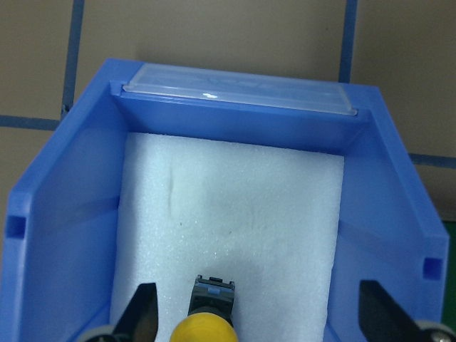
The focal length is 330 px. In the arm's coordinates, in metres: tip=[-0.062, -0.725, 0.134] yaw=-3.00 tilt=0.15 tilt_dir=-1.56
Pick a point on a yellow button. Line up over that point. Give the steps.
Yellow button: at (203, 327)
Going straight down, the gripper lands at: (244, 251)
Gap right in the picture ≈ -0.028 m
Gap up in the picture ≈ -0.024 m
Picture right, in the arm's axes = (cos(yaw), sin(yaw)) = (cos(-3.00), sin(-3.00)) = (-0.990, -0.141)
Picture up, in the arm's axes = (-sin(yaw), cos(yaw)) = (0.141, -0.990)
Move = gap right × picture right + gap up × picture up = -0.028 × (-0.990, -0.141) + (-0.024) × (0.141, -0.990) = (0.024, 0.028) m
Target = tip + move = (-0.062, -0.725) + (0.024, 0.028) = (-0.038, -0.697) m
Distance to move = √(0.024² + 0.028²) = 0.037 m
Lined up before moving (within 0.02 m)? 0.037 ≥ 0.02, so no
